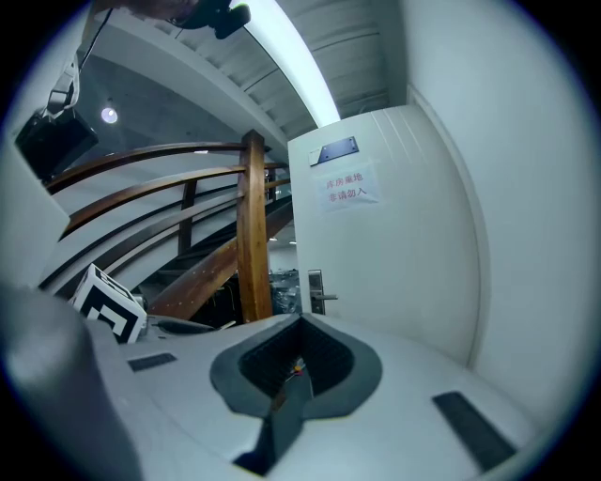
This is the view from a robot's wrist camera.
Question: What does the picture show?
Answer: A fisheye view past a gripper shows a white door with a paper sign beside a wooden stair railing, under a bright ceiling light.

Question: Depth reading at the distant lock plate at column 315, row 290?
Answer: Roughly 67.8 centimetres.

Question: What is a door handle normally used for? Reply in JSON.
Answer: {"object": "door handle", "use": "opening and closing a door"}

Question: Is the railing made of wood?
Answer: Yes, the railing looks wooden.

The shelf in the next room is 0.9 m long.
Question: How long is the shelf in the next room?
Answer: 0.9 m

Question: The spot at pixel column 179, row 159 vs the spot at pixel column 191, row 314: how much deeper into the scene is the first?
Answer: Roughly 84.8 centimetres.

